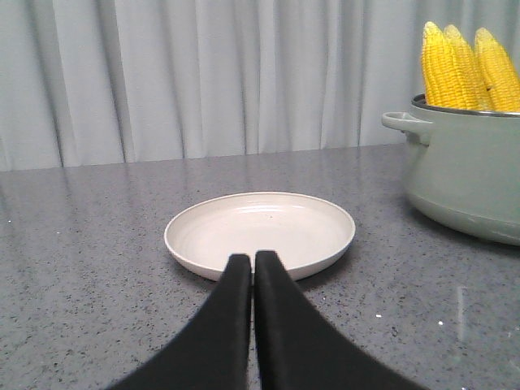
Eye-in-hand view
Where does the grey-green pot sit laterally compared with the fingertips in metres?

0.208m to the right

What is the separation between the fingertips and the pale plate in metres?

Around 0.337m

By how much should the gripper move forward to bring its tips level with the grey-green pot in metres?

Around 0.261m

